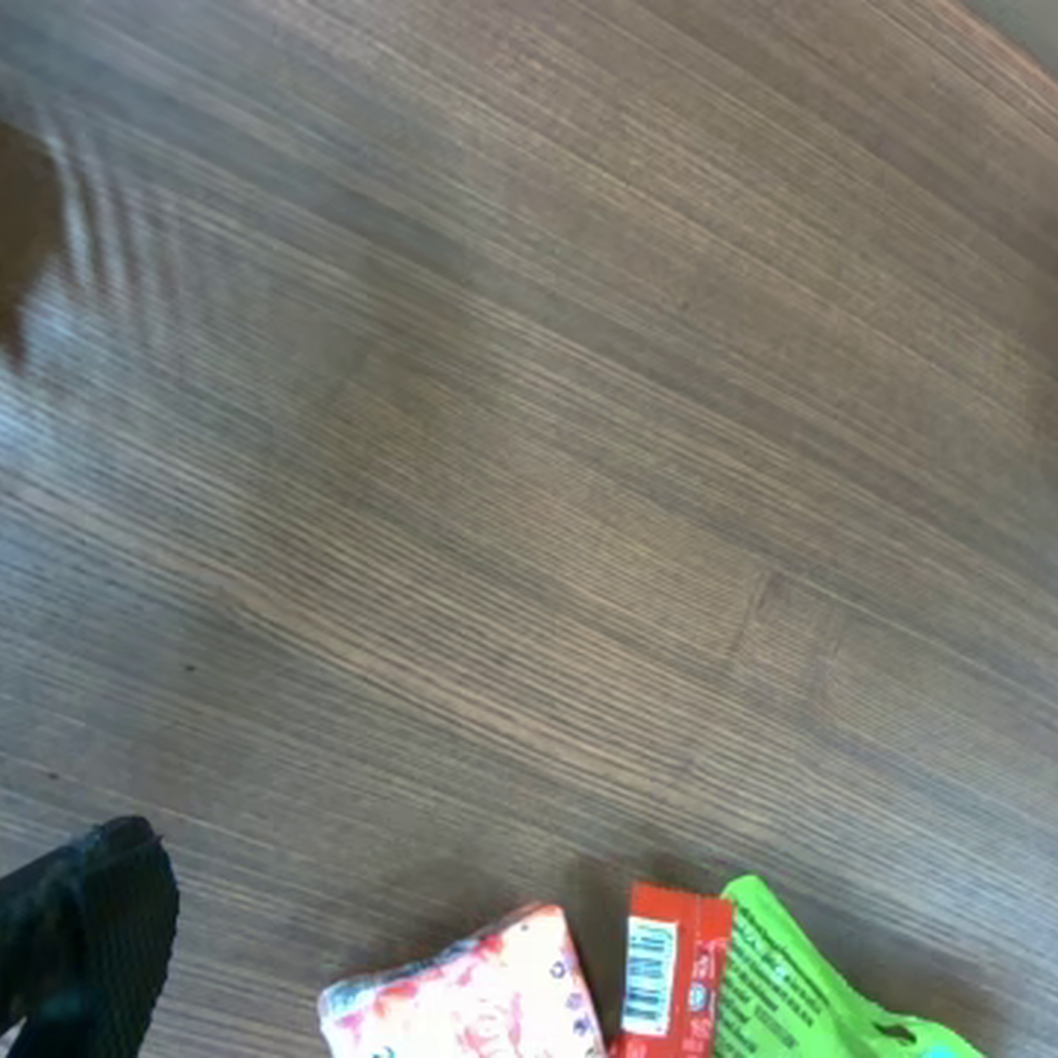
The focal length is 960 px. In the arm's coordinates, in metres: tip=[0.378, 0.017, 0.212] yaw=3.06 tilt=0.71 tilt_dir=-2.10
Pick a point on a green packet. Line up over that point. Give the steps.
Green packet: at (797, 1012)
Spot straight below the gripper: (406, 745)
Offset right in the image: about 0.129 m
Offset up in the image: about -0.087 m
Image right, in the arm's axes = (cos(yaw), sin(yaw)) = (cos(3.06), sin(3.06)) = (-0.997, 0.082)
Image up, in the arm's axes = (-sin(yaw), cos(yaw)) = (-0.082, -0.997)
Move = offset right * image right + offset up * image up = 0.129 * (-0.997, 0.082) + (-0.087) * (-0.082, -0.997) = (-0.121, 0.097) m
New position = tip + move = (0.378, 0.017) + (-0.121, 0.097) = (0.257, 0.114) m
Length of the move = sqrt((-0.121)^2 + 0.097^2) = 0.155 m
Already lined up (within 0.02 m)? 0.155 >= 0.02, so no
